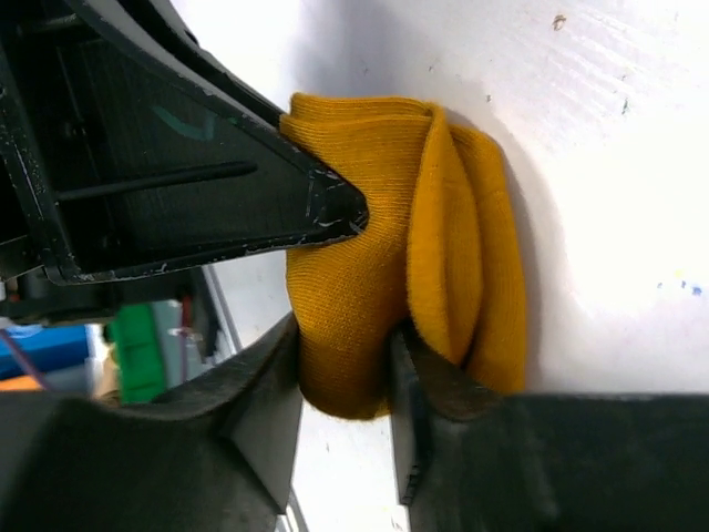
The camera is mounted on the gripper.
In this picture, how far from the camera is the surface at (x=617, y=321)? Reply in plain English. Looks like 9.1 centimetres.
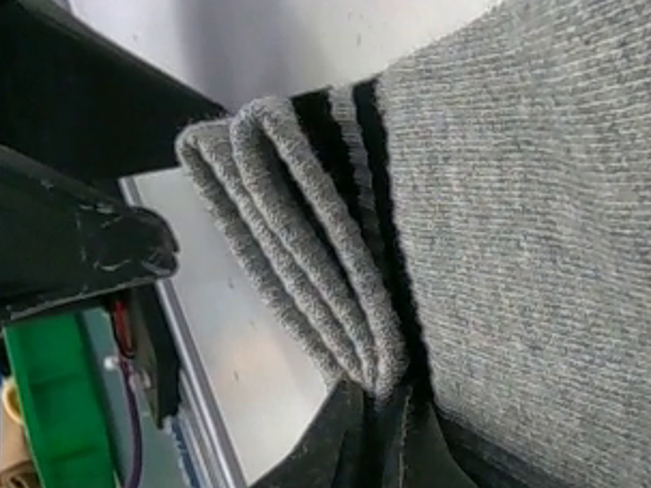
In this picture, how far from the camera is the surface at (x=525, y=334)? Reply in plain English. Looks like 10.9 centimetres.
